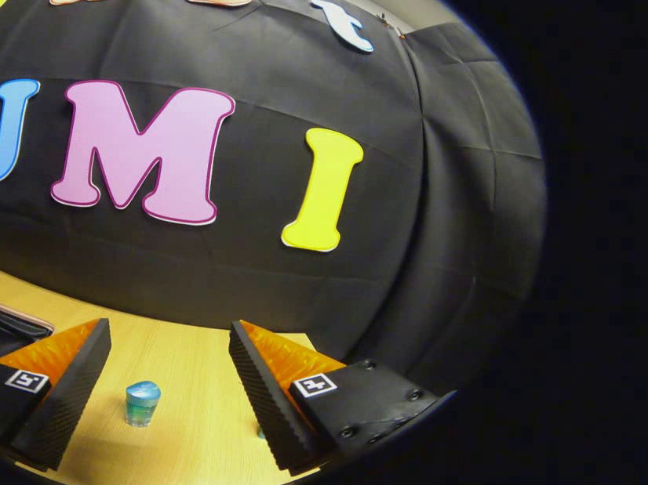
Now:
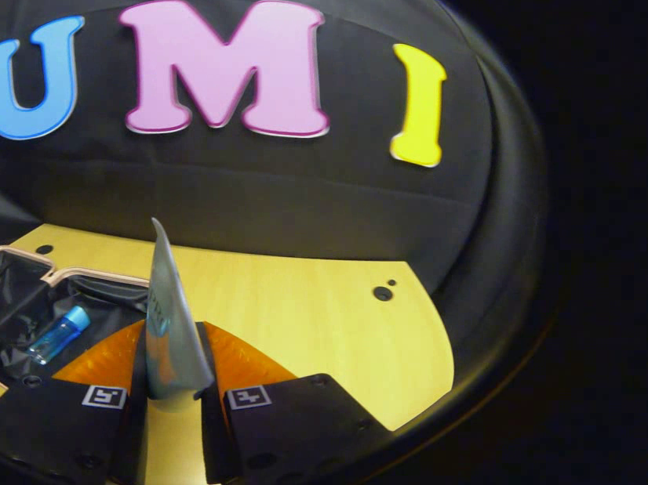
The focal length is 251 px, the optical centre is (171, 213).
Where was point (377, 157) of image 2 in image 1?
[267, 242]
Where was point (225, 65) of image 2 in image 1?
[135, 153]
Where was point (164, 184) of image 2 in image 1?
[73, 247]
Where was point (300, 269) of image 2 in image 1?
[189, 336]
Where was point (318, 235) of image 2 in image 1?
[208, 308]
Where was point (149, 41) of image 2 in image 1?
[81, 121]
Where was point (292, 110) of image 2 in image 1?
[185, 199]
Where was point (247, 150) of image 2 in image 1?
[143, 230]
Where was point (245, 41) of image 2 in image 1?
[156, 131]
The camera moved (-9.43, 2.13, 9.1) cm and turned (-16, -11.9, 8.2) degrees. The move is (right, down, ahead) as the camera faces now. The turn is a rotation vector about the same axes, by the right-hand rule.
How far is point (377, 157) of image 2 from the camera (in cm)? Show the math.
In image 1: (267, 242)
Lens distortion: too large to triangulate
Depth ≈ 35.5 cm
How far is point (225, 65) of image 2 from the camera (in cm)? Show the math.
In image 1: (135, 153)
Lens distortion: too large to triangulate
Depth ≈ 34.5 cm
